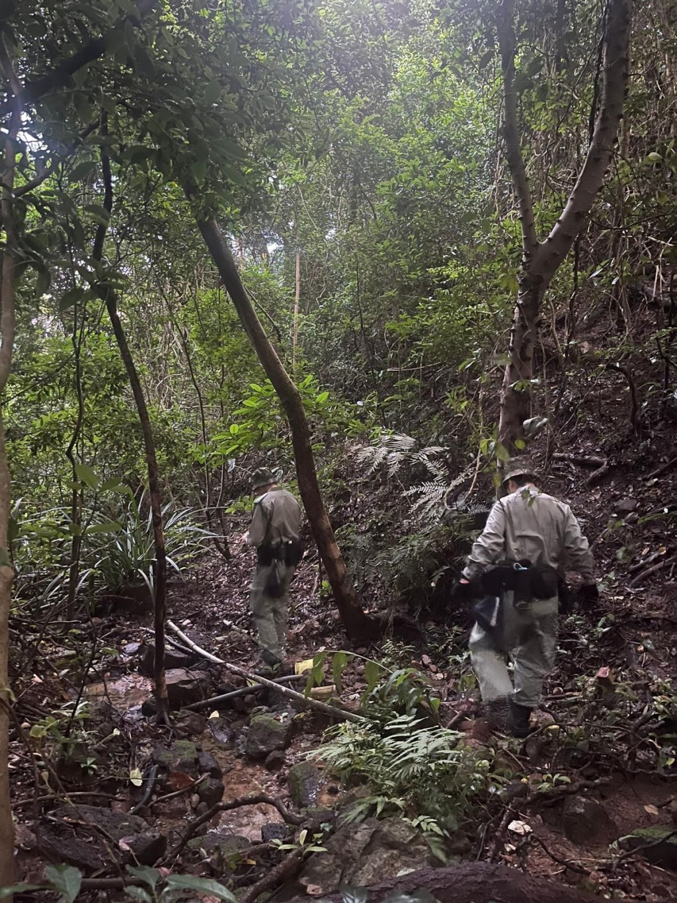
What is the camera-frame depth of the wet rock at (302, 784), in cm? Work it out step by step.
Edge pixels: (304, 761), (304, 807)
True span across the line of sight: about 27.6 cm
Apparent span = 807 - 761 = 46 px
Focal length: about 590 px
Distance = focal length * true span / apparent span = 590 * 27.6 / 46 = 354.0 cm
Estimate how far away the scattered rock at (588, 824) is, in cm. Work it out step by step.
Edge pixels: (561, 823), (614, 823)
True span across the line of sight: about 26.2 cm
Apparent span = 614 - 561 = 53 px
Distance = focal length * true span / apparent span = 590 * 26.2 / 53 = 291.7 cm
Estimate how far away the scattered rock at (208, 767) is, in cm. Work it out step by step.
Edge pixels: (200, 751), (220, 780)
True span across the line of sight: about 22.6 cm
Apparent span = sqrt((220 - 200)^2 + (780 - 751)^2) = 35 px
Distance = focal length * true span / apparent span = 590 * 22.6 / 35 = 381.0 cm
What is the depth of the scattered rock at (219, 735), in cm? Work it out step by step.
Edge pixels: (210, 718), (232, 747)
True span across the line of sight: about 27.3 cm
Apparent span = sqrt((232 - 210)^2 + (747 - 718)^2) = 36 px
Distance = focal length * true span / apparent span = 590 * 27.3 / 36 = 447.4 cm
